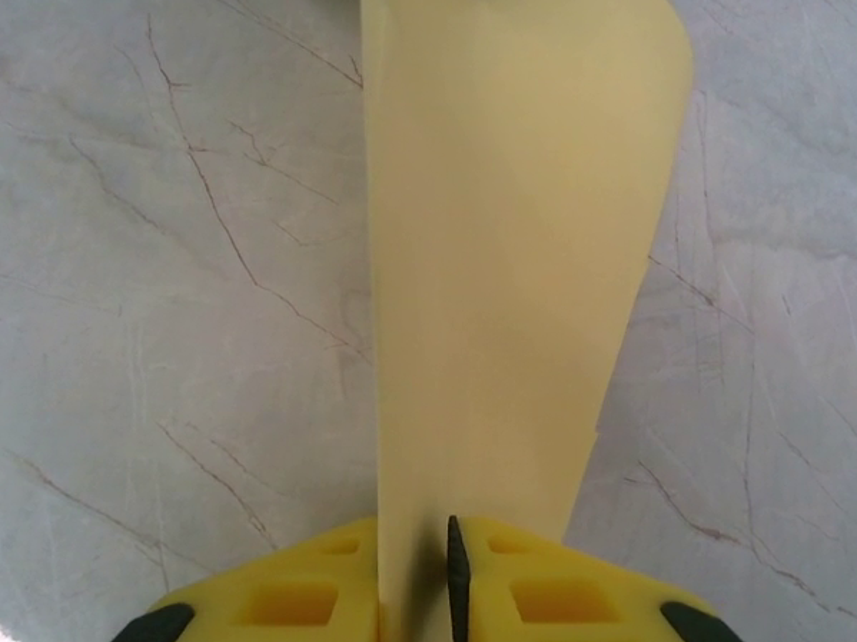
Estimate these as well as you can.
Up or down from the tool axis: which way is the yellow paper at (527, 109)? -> up
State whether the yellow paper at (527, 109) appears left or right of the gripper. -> right
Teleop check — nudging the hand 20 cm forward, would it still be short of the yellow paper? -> no
